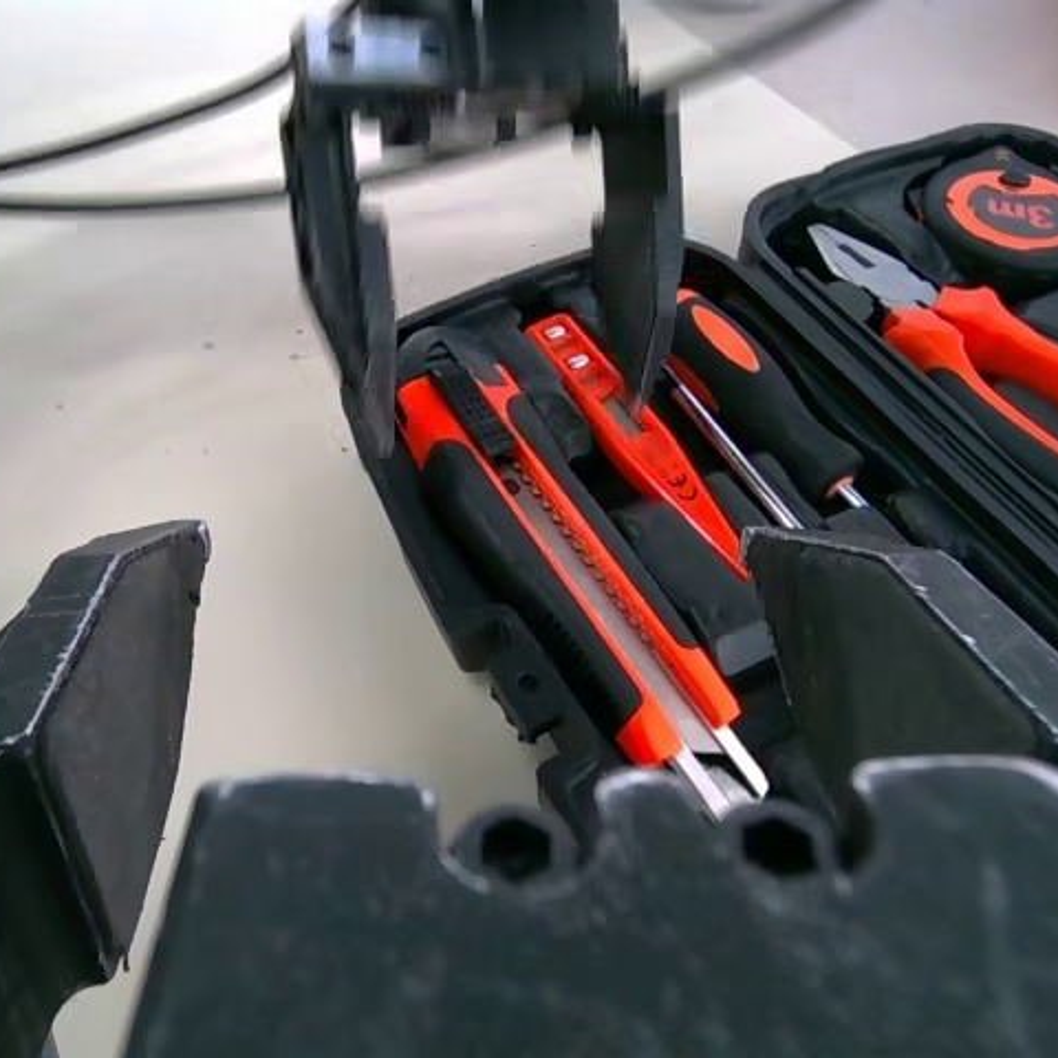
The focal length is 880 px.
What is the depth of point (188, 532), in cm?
9.8
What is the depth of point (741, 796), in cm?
19.5
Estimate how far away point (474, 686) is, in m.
0.233
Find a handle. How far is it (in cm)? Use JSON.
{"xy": [754, 397], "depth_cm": 25.5}
